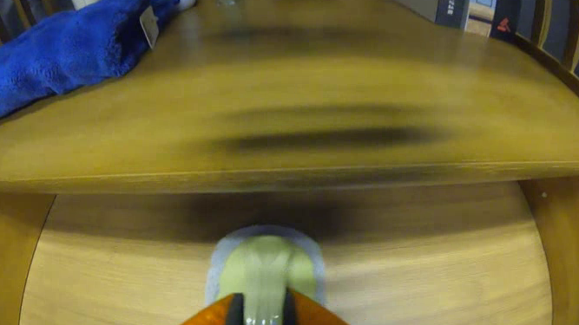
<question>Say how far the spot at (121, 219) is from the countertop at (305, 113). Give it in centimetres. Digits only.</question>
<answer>17</answer>
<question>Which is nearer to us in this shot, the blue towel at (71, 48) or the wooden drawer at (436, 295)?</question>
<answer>blue towel</answer>
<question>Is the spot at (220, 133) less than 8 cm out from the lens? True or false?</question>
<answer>false</answer>
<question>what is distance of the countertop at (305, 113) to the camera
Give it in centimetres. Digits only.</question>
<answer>12</answer>
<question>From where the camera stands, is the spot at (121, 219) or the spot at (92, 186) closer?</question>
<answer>spot at (92, 186)</answer>
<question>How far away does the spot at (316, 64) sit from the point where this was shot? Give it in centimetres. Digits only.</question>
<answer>15</answer>
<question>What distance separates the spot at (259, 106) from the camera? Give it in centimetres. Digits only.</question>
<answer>13</answer>
